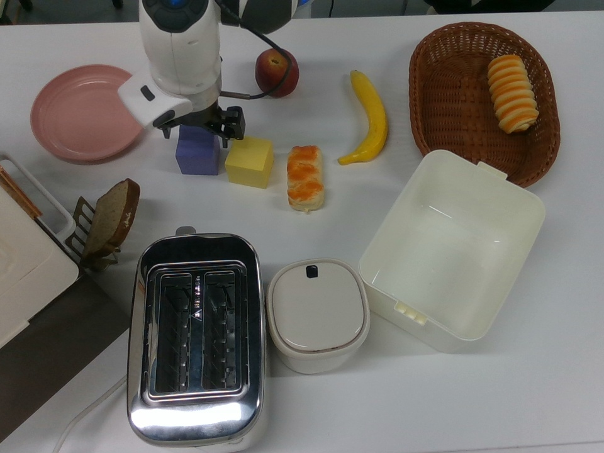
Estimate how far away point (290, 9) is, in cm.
66.8
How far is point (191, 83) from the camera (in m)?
0.67
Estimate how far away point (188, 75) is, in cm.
64.8
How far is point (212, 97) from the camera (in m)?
0.72
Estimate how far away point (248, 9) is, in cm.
65.5
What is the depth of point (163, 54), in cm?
61.0
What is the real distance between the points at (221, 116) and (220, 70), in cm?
12.0
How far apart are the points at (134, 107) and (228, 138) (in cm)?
19.1
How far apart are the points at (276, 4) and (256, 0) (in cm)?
2.3
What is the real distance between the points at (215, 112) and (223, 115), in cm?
2.6
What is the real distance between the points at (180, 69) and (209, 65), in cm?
3.5
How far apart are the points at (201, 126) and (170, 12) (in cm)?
26.0
